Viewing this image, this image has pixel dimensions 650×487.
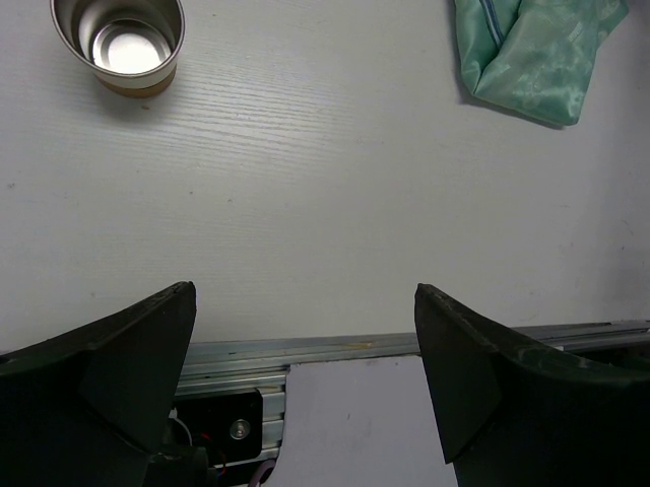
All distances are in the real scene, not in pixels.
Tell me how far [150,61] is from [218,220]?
0.145m

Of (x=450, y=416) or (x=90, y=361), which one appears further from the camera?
(x=450, y=416)

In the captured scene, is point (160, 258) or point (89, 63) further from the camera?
point (160, 258)

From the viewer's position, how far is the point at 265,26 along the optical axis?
0.360m

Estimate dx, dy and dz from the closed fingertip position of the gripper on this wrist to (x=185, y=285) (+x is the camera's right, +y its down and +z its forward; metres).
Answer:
(-0.042, -0.003, -0.008)

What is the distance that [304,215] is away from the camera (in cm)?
39.2

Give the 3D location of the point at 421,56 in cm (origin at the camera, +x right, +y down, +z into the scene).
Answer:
(11.0, -20.1, 41.6)

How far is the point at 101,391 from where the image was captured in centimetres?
8.6

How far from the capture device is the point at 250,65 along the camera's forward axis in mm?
359

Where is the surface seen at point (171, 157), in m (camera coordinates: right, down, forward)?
(-0.127, -0.078, 0.346)

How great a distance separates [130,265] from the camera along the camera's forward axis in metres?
0.344

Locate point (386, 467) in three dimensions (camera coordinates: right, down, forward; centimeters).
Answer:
(7.9, 25.3, 45.4)

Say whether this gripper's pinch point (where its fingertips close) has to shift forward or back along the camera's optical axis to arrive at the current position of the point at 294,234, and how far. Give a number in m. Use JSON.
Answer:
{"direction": "forward", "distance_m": 0.241}

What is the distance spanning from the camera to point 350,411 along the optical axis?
431 mm

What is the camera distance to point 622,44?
1.677 ft

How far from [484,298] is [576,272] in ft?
0.506

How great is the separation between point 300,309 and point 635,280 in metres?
0.507

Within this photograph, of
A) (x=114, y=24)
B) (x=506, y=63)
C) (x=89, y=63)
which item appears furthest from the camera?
(x=506, y=63)

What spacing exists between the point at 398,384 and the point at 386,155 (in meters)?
0.252

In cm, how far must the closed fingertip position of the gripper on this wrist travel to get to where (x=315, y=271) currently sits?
25.3

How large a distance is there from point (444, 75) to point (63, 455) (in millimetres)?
458

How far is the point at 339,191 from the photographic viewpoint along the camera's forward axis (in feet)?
1.319

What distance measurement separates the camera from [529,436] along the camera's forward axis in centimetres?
6.8

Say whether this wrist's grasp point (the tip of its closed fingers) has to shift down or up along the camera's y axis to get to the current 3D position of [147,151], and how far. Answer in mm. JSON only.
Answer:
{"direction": "up", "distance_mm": 99}

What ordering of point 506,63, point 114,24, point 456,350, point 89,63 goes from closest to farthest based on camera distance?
1. point 456,350
2. point 89,63
3. point 114,24
4. point 506,63

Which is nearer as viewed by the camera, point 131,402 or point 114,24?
point 131,402

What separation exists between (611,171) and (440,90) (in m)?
0.292
